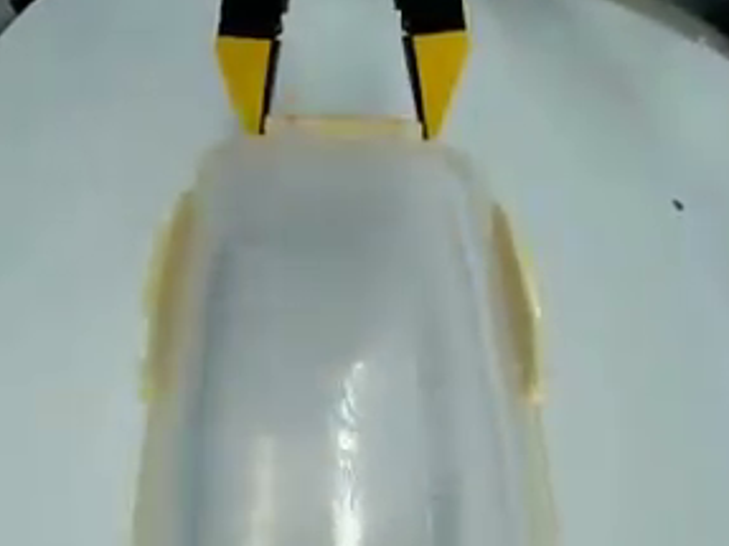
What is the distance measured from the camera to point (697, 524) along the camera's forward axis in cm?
21.7

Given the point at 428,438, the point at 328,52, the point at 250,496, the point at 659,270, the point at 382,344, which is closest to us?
the point at 250,496

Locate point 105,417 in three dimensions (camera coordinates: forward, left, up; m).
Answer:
(0.202, 0.109, -0.057)

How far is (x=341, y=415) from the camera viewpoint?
0.20 metres

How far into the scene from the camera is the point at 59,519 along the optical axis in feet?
0.56

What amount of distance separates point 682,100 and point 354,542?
23.49 inches

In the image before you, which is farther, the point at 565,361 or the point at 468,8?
the point at 468,8

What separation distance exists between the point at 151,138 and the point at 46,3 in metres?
0.30

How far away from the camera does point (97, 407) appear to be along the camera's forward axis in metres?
0.20

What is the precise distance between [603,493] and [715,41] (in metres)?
4.89

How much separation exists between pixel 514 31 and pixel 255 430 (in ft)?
1.59

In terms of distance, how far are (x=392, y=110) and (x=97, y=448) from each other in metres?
0.28

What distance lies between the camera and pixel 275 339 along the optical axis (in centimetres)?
22.8

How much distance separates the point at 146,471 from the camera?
18.7 centimetres

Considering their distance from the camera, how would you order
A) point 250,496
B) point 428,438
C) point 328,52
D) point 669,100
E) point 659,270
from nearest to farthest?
point 250,496, point 428,438, point 659,270, point 328,52, point 669,100

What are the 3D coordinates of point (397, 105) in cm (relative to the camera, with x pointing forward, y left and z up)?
(36.9, -2.4, 12.0)

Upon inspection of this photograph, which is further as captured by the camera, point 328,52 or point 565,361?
point 328,52

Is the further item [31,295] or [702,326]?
[702,326]

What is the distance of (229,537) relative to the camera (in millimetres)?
165

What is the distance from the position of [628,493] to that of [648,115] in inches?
15.42

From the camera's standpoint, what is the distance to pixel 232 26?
18.5cm

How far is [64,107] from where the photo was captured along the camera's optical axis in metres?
0.33

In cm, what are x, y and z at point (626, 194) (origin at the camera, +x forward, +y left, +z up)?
(36.6, -19.2, 6.7)
